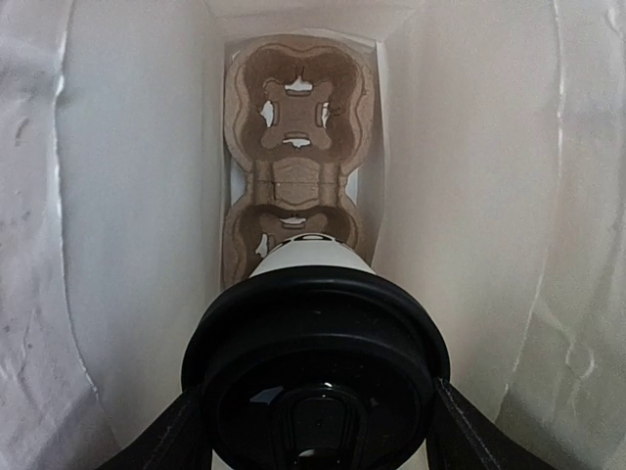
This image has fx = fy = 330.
**Question:** How far does the camera sit from the spot at pixel column 337, row 434?
**Answer:** 7.9 cm

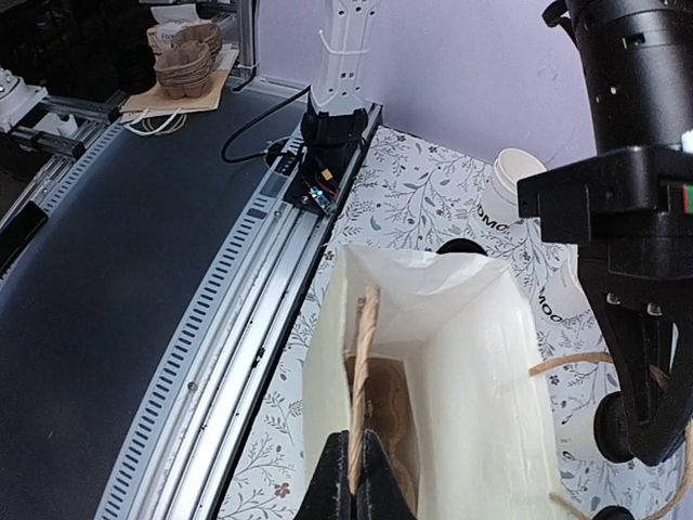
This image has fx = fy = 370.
**Question:** How far does the camera sit from the spot at pixel column 563, row 472?
**Answer:** 38.8 cm

